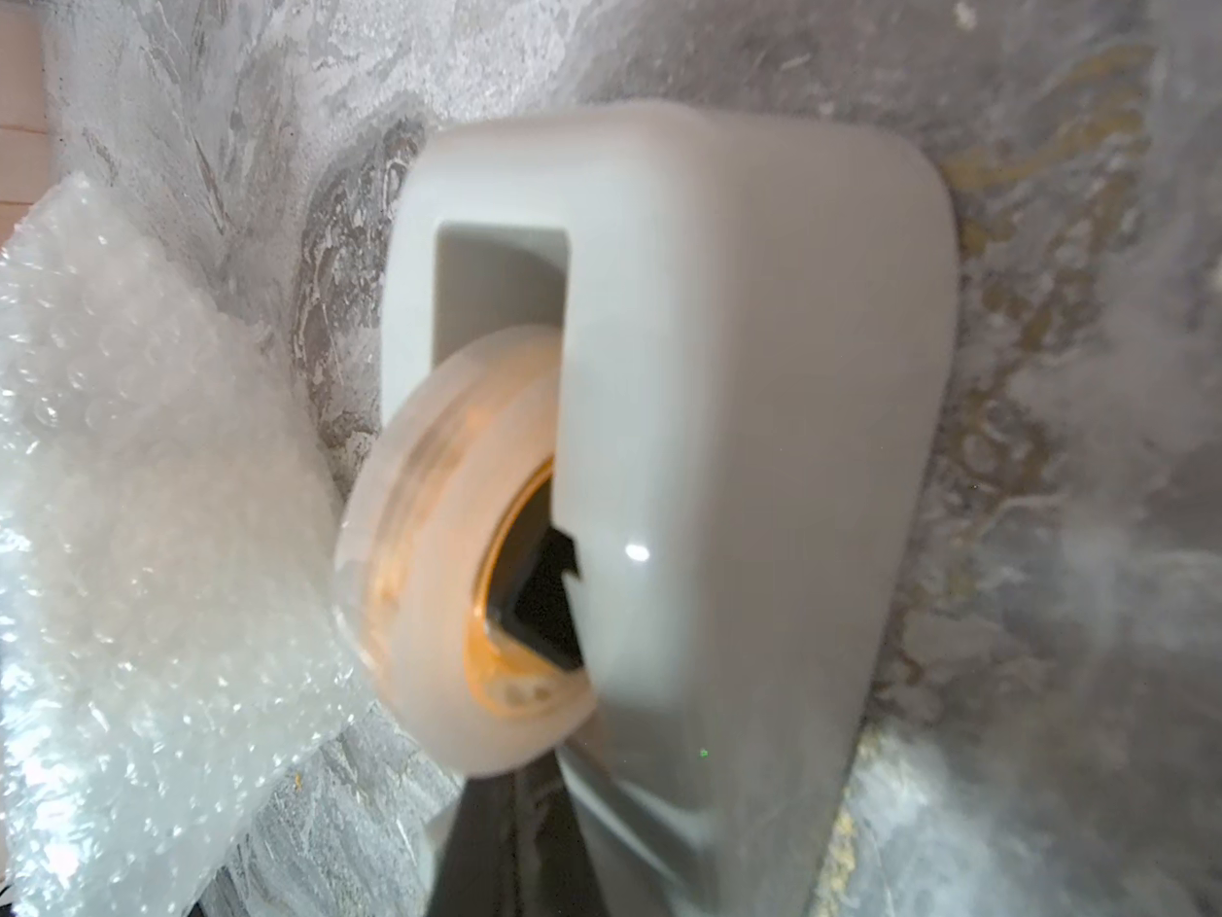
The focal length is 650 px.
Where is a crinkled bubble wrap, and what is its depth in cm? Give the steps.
Pixel: (97, 431)
Edge pixels: (36, 205), (219, 862)
Span in pixels = √((219 − 36)² + (862 − 205)²) = 682 px
True span ≈ 17.8 cm
Depth = focal length × true span / span in pixels = 650 × 17.8 / 682 = 17.0 cm
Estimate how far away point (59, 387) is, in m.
0.16
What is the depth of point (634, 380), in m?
0.06
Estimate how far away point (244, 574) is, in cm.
17.2
